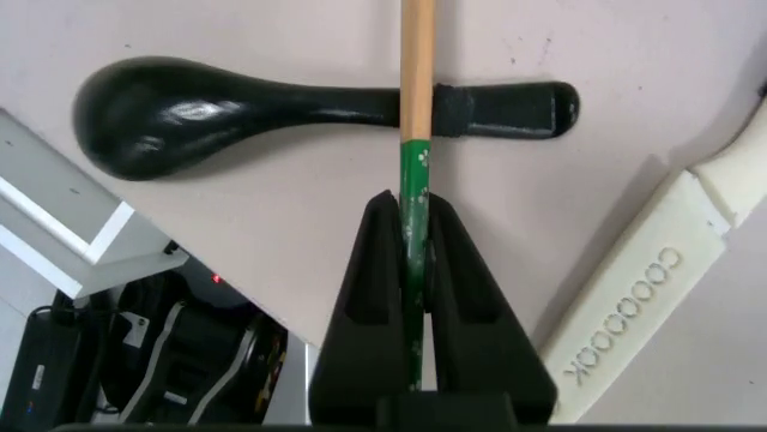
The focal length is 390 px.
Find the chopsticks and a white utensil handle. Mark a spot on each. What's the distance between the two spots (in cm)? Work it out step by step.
Chopsticks: pixel (417, 72), depth ~ 10.8 cm
White utensil handle: pixel (634, 324), depth ~ 13.4 cm
Gap across the image ~ 11.1 cm
Depth gap = 13.4 - 10.8 = 2.6 cm
Straight-line distance = sqrt(gap across the image**2 + depth gap**2) = sqrt(11.1**2 + 2.6**2) = 11.4 cm
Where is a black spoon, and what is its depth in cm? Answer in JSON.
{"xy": [240, 102], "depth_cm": 11.4}
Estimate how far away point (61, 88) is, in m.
0.141
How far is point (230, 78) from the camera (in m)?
0.115
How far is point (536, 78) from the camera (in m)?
0.140
